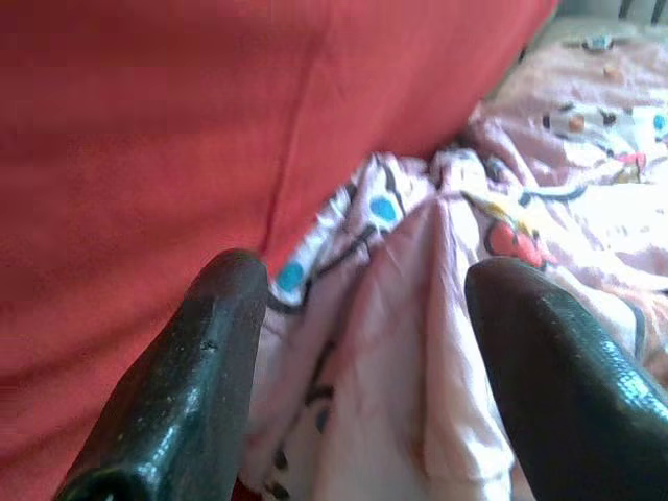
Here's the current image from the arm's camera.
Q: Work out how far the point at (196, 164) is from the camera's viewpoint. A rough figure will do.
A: 13 centimeters.
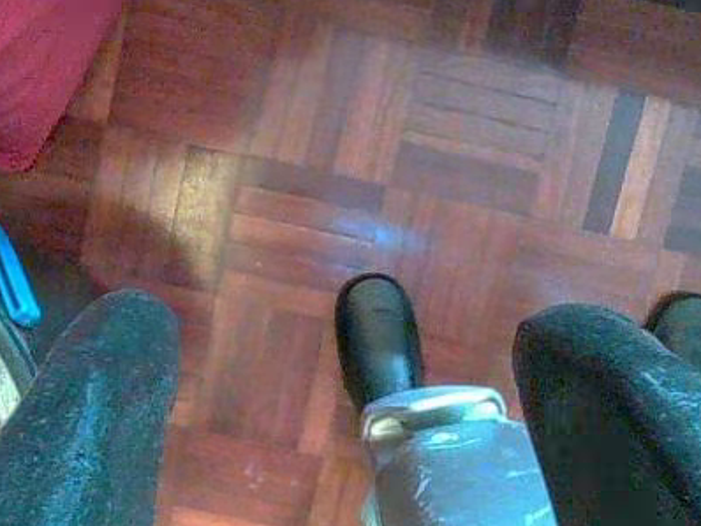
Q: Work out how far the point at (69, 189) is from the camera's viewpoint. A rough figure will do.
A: 63 centimeters.
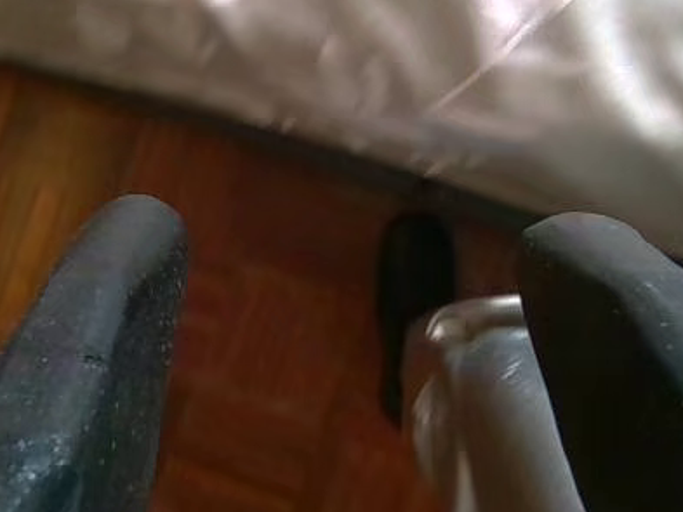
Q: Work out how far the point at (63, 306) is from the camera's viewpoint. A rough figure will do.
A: 7 centimeters.
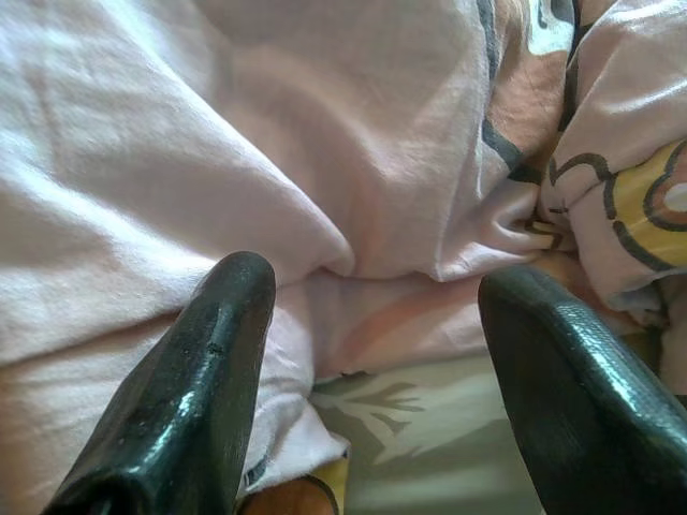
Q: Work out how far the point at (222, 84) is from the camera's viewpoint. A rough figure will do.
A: 12 centimeters.
